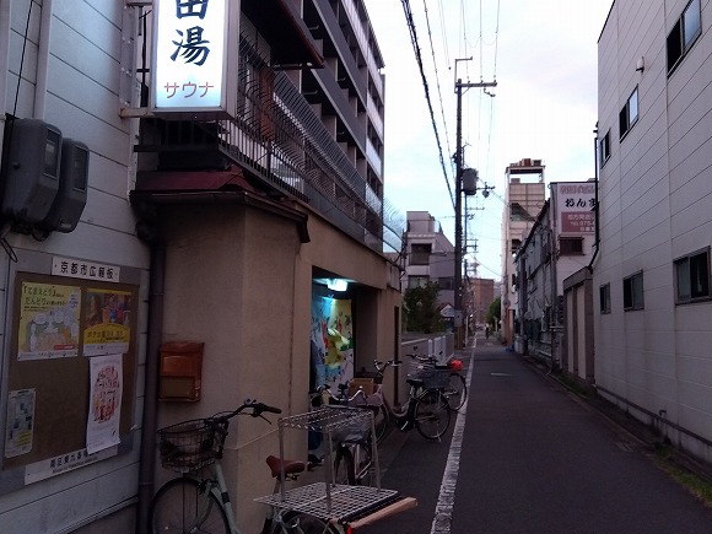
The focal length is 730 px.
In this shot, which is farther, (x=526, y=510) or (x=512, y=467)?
(x=512, y=467)

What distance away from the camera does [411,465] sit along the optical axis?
9468 millimetres

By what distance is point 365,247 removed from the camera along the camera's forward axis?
10.3 metres

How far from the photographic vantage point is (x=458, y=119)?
91.3 ft

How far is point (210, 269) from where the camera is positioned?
5.51 meters

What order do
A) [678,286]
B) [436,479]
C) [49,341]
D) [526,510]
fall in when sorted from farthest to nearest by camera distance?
1. [678,286]
2. [436,479]
3. [526,510]
4. [49,341]

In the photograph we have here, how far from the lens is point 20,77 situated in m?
4.08

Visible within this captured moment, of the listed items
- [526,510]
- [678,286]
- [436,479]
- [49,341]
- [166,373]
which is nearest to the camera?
[49,341]

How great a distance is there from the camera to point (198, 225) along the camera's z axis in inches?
218

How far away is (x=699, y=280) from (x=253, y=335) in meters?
6.58

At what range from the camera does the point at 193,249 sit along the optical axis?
5549 mm

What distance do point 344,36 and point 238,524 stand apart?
2988 cm

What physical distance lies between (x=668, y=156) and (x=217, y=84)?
8.66 meters

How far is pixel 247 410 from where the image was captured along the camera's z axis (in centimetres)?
537

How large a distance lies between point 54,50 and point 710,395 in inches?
325

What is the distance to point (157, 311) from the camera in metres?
5.50

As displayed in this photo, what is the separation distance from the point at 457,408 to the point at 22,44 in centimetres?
1104

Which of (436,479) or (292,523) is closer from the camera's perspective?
(292,523)

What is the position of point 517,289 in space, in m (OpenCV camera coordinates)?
(12.98, 1.76, 58.41)

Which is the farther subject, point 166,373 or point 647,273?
point 647,273

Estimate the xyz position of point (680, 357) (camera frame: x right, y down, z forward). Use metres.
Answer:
(4.64, 1.29, 10.35)

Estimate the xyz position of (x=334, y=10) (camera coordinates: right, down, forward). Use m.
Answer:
(-0.91, -10.88, 30.54)

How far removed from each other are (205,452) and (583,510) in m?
4.11
